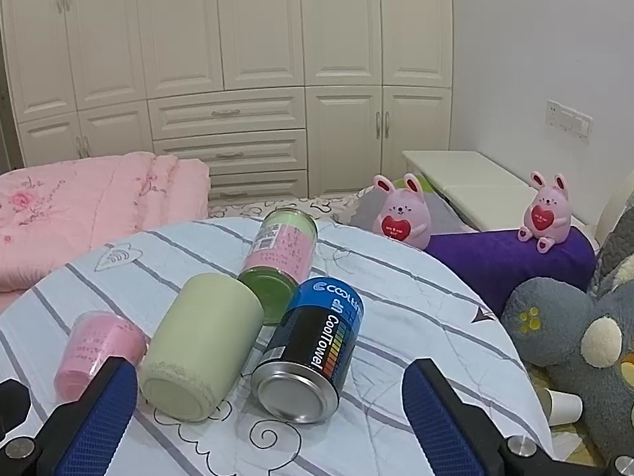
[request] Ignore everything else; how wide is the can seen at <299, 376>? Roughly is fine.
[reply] 2 inches
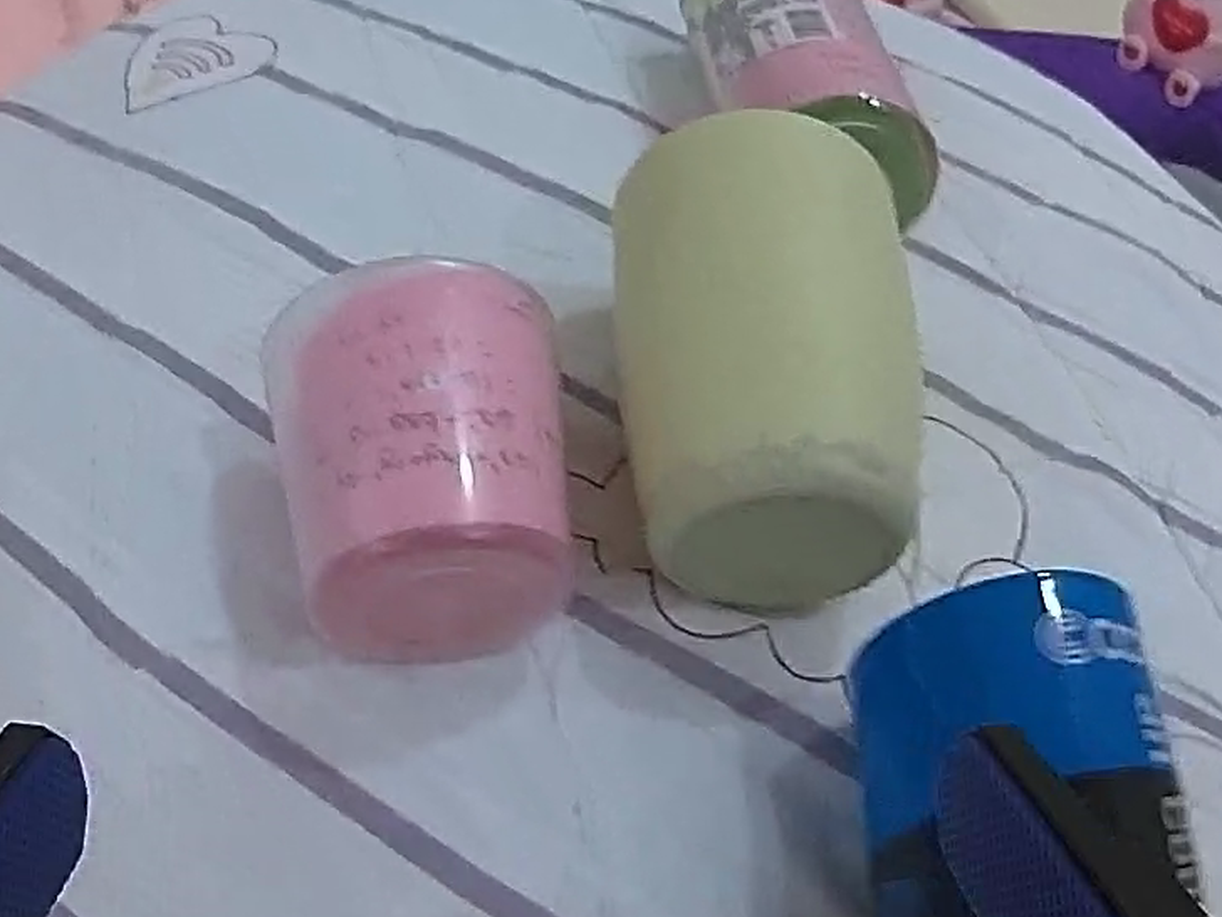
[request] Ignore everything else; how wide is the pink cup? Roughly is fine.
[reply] 2 inches
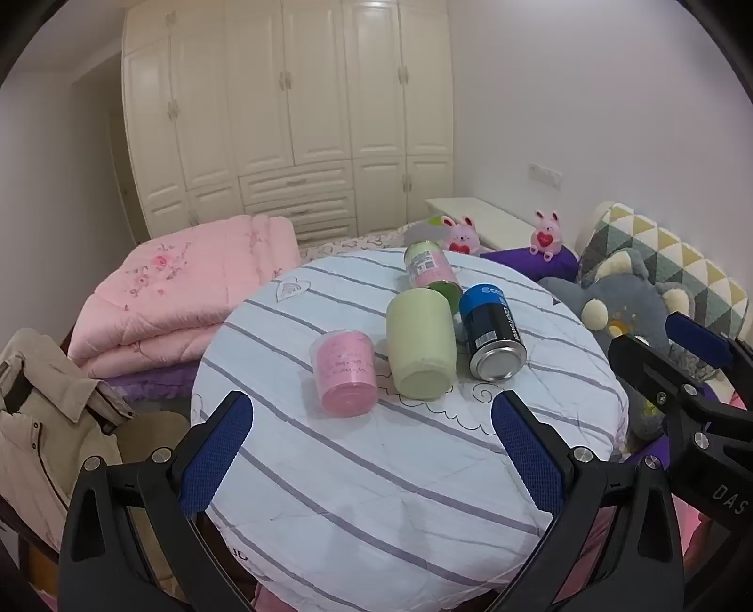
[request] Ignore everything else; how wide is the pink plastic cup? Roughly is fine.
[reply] 2 inches
